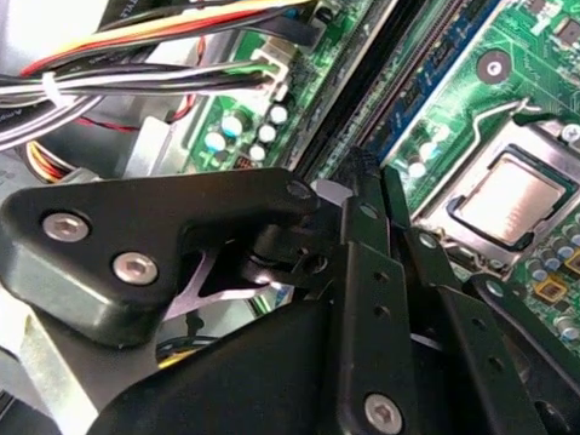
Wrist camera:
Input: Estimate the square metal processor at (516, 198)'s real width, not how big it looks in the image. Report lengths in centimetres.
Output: It's about 3.3 cm across.
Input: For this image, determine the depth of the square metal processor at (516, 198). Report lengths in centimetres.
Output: Its depth is about 18.7 cm.
